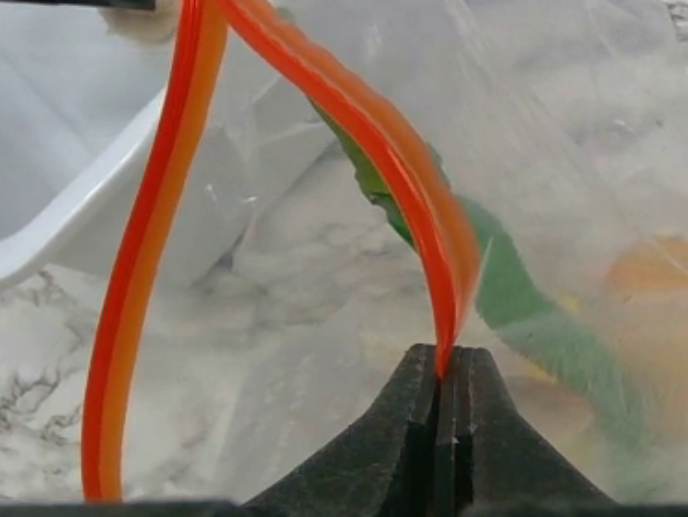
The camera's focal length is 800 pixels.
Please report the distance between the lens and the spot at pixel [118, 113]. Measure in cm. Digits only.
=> 54.0
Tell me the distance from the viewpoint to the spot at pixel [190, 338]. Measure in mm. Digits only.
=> 476
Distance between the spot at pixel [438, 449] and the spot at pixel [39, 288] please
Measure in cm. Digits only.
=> 46.2
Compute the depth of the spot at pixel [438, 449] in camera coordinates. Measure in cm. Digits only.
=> 10.4
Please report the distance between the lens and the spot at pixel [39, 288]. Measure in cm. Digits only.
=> 52.4
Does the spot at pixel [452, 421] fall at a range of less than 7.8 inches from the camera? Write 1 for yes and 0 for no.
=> 1
